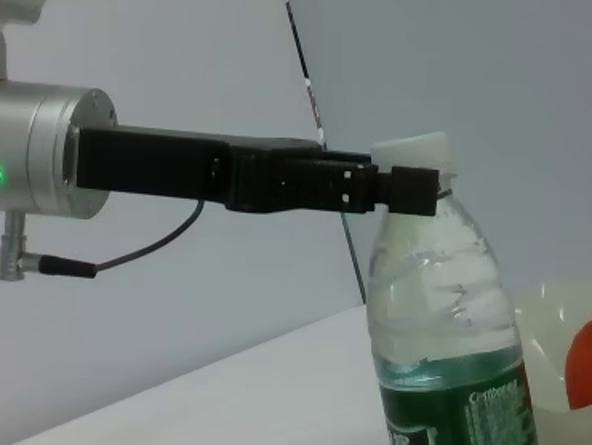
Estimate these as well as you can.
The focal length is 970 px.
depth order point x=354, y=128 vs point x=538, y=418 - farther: Point x=354, y=128.
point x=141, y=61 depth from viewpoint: 876 millimeters.
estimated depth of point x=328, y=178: 382 millimeters.
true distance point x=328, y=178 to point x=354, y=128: 545 millimeters.
